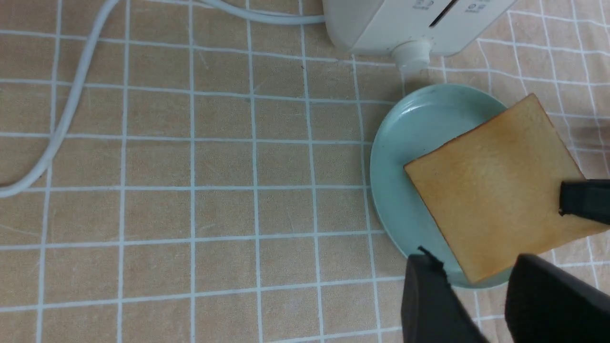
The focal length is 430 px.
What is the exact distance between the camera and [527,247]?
1.115ft

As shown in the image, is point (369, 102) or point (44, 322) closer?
point (44, 322)

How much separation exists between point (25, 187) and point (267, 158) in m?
0.17

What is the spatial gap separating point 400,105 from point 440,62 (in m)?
0.10

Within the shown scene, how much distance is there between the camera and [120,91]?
1.041 ft

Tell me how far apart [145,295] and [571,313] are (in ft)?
0.88

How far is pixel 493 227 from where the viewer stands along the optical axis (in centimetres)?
34.9

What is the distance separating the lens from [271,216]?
1.109 feet

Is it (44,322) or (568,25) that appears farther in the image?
(568,25)

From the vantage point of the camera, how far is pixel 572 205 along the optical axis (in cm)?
31.8

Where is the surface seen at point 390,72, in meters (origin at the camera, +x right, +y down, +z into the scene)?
(0.078, -0.100, 0.412)

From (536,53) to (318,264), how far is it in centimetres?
37.3

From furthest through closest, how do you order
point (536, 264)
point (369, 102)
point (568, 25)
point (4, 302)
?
point (568, 25), point (369, 102), point (4, 302), point (536, 264)

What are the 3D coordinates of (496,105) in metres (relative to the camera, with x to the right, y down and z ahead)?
(0.179, -0.068, 0.411)

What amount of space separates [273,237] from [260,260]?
0.83 inches

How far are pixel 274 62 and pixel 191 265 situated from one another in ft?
0.60

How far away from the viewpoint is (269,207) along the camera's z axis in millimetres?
339

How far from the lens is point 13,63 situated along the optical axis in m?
0.29

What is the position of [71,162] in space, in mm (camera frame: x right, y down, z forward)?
(-161, -10, 295)

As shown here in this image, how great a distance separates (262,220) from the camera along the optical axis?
0.34 metres

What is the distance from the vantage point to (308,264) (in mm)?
340

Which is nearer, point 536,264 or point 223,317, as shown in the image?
point 536,264

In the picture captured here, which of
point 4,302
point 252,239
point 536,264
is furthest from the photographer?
point 252,239
